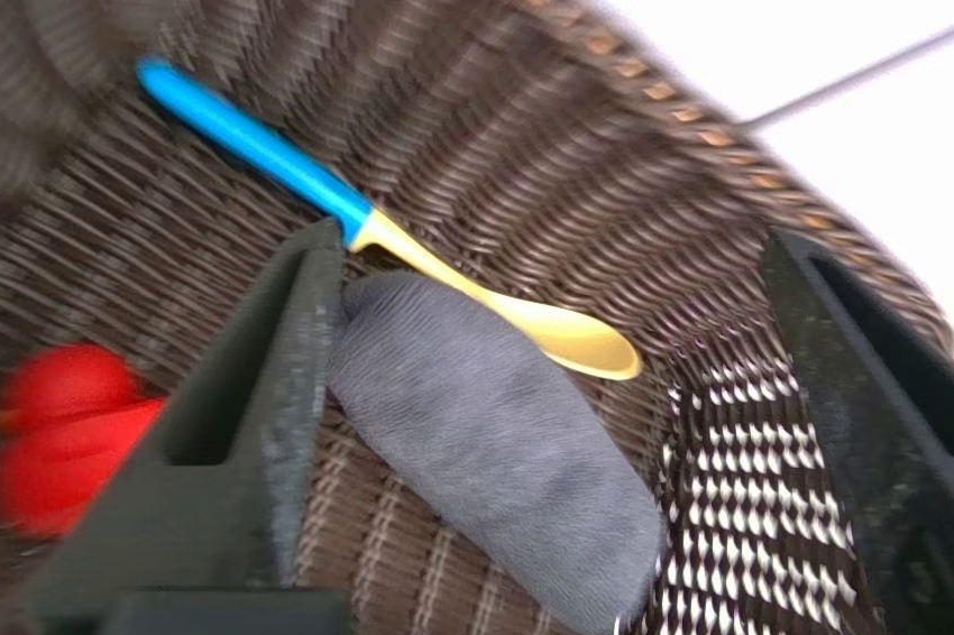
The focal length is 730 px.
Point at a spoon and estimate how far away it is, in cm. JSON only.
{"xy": [577, 340], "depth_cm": 27.8}
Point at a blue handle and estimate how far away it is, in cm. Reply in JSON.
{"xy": [173, 88], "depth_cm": 21.9}
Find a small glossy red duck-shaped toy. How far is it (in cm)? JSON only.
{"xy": [73, 415], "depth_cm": 16.9}
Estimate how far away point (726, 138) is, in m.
0.198
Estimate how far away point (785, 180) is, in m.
0.204
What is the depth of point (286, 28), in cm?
20.6
